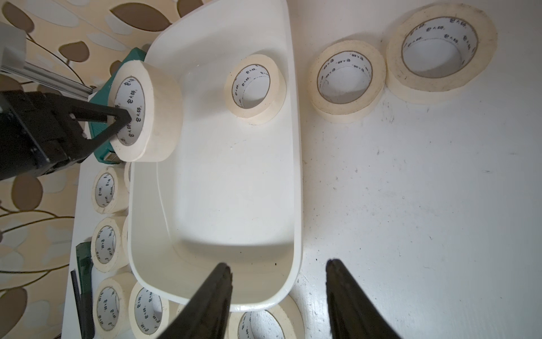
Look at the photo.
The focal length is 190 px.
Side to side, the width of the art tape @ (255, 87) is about 12 cm.
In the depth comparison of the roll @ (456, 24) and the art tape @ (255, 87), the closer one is the roll.
